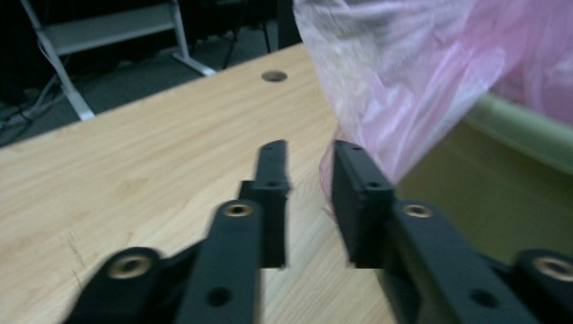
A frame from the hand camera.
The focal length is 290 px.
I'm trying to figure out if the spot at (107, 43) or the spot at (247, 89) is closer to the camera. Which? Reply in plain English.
That's the spot at (247, 89).
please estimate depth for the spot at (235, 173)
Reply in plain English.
That's 14.1 inches.
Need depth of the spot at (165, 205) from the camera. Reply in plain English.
The spot at (165, 205) sits about 12.5 inches away.
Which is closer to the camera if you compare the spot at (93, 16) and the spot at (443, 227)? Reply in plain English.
The spot at (443, 227) is closest.
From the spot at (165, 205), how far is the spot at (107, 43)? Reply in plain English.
Close to 79.7 inches.
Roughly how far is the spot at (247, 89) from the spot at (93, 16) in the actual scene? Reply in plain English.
~66.1 inches
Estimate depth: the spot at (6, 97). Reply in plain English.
The depth is 63.8 inches.
